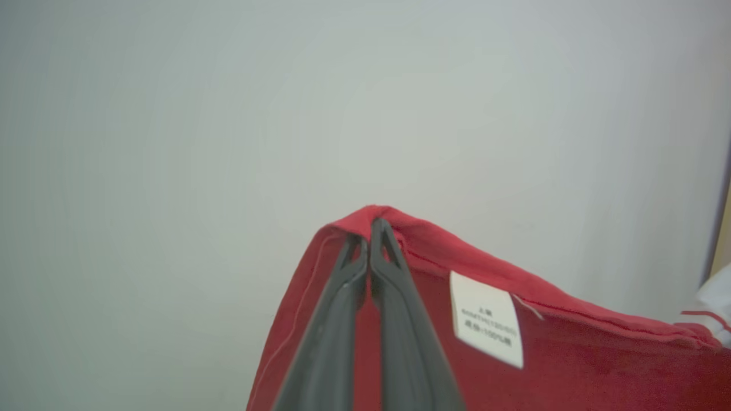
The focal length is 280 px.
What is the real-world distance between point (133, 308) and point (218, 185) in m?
0.19

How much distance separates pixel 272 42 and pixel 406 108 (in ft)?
0.80

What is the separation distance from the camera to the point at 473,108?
0.54m

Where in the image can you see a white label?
(489, 320)

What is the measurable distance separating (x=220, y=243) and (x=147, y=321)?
5.01 inches

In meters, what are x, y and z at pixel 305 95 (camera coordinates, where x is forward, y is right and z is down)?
(0.440, -0.091, -0.161)

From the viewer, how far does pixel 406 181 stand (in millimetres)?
501

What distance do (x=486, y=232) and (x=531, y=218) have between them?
108mm

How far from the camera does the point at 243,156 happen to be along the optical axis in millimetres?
425

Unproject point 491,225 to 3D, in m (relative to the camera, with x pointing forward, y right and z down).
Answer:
(0.577, 0.268, 0.059)

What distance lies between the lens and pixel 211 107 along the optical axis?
41.1 cm

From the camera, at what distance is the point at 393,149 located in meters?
0.49

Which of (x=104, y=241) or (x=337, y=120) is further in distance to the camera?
(x=337, y=120)

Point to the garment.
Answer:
(571, 354)

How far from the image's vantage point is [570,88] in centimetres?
56.8

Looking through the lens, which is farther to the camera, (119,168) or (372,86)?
(372,86)

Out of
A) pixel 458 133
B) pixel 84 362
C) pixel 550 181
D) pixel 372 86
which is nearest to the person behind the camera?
pixel 84 362

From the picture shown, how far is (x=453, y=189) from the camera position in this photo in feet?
1.78

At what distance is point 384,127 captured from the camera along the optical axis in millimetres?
482
